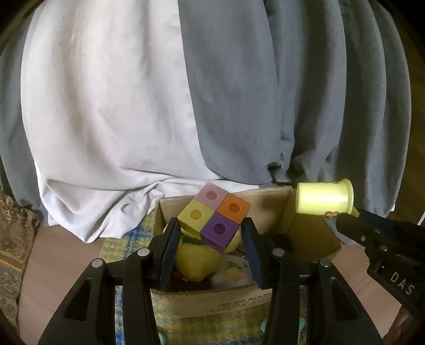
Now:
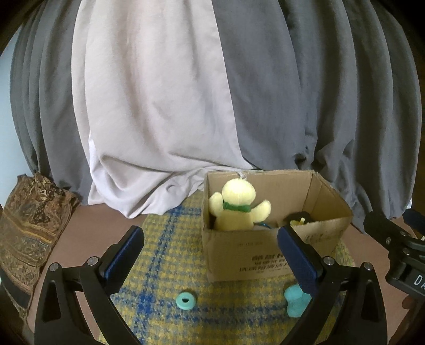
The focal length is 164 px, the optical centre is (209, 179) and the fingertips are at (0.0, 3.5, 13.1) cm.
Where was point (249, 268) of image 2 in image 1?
[218, 310]
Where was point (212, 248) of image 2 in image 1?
[168, 304]
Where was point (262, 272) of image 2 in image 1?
[233, 309]
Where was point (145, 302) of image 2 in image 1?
[117, 341]
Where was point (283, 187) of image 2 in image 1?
[254, 208]
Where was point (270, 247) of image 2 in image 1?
[237, 297]
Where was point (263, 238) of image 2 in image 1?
[228, 294]
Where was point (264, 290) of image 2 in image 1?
[238, 323]
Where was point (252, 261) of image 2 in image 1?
[219, 306]
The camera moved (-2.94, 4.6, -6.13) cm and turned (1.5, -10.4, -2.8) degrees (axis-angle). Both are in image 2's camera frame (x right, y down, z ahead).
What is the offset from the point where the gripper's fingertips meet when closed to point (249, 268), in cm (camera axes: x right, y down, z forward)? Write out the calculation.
Same point in image 1: (218, 310)
Lens distortion: too large to triangulate
Depth ~ 22.7 cm
Right of the camera ~ 6.4 cm
Down from the camera ~ 14.2 cm
From the fingertips = (right, down, depth) - fingertips = (6.4, 14.2, 22.7) - (0.0, 3.5, 13.1) = (6.4, 10.7, 9.6) cm
Would closing now pinch that exact spot? no
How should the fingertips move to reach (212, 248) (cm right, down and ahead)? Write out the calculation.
Same point in image 1: (168, 304)
Lens distortion: too large to triangulate
Depth ~ 19.8 cm
Right of the camera ~ 0.3 cm
Down from the camera ~ 8.8 cm
From the fingertips = (right, down, depth) - fingertips = (0.3, 8.8, 19.8) - (0.0, 3.5, 13.1) = (0.3, 5.3, 6.7) cm
Would closing now pinch that exact spot? no
